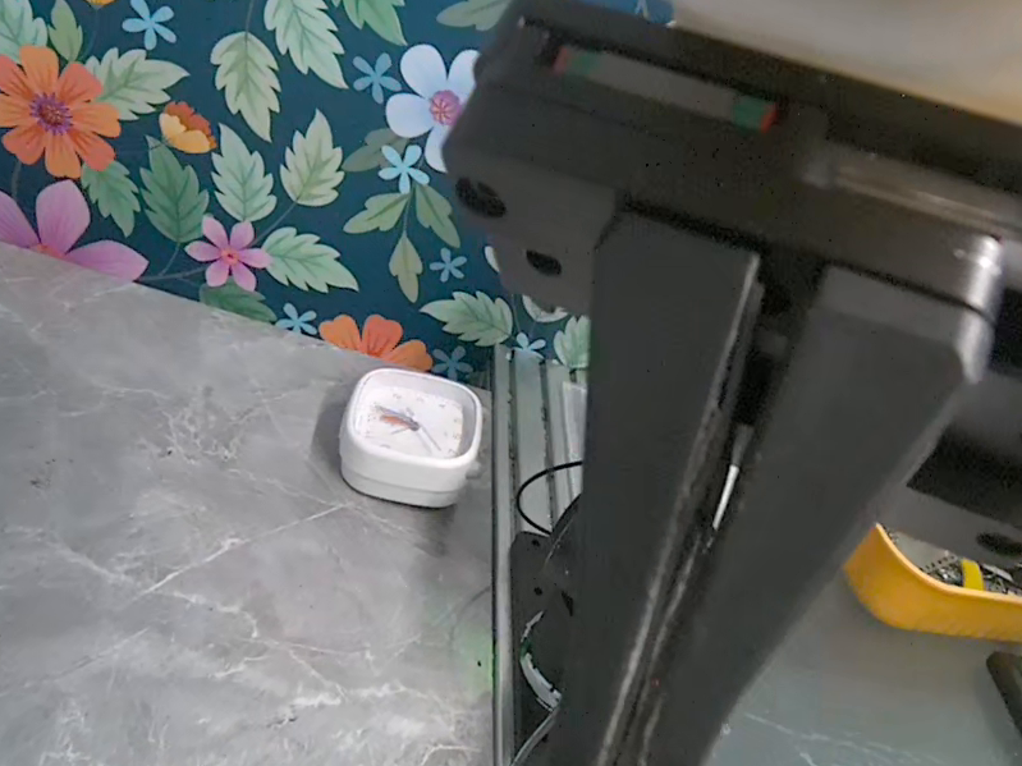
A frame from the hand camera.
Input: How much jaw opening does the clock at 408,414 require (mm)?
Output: 92 millimeters
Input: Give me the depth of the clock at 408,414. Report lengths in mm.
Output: 594 millimeters
